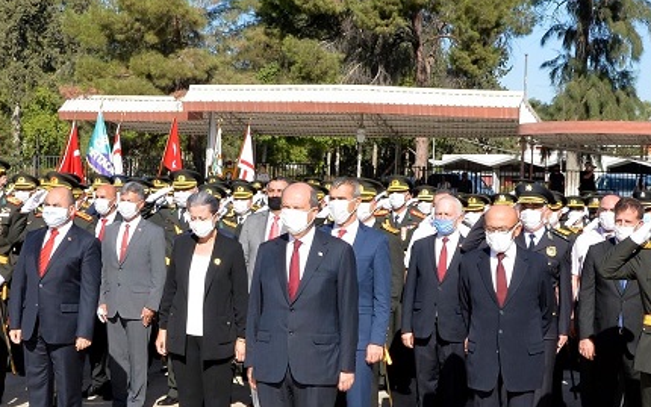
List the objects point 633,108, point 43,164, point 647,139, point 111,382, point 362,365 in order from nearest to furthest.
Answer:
point 362,365 < point 111,382 < point 647,139 < point 43,164 < point 633,108

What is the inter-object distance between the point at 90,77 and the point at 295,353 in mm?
34390

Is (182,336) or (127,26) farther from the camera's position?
(127,26)

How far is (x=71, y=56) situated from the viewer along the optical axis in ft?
169

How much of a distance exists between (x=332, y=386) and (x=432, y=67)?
35056 mm

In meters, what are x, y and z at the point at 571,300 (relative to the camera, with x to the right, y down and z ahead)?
(1.87, 0.74, 9.13)

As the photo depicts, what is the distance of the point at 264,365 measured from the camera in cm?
663

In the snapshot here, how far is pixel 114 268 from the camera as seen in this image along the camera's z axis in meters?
9.96

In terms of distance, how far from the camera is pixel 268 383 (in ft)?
21.6

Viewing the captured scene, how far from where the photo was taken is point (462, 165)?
43.2m

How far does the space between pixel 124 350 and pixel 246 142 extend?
25.3ft

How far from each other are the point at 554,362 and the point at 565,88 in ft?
121

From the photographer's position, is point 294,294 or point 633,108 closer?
point 294,294

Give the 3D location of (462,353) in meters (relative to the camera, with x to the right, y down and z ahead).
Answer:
(1.00, 1.09, 8.72)

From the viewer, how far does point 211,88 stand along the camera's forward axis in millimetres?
23727

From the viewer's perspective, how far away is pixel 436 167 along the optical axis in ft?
139

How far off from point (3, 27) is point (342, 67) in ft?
59.4

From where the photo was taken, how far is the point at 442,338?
28.9ft

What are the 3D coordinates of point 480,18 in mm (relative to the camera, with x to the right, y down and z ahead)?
(4918, -5847, 38562)

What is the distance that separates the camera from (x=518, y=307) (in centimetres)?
719

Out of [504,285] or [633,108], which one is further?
[633,108]

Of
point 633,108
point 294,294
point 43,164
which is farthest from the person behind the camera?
point 633,108

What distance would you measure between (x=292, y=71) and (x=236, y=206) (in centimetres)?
2792
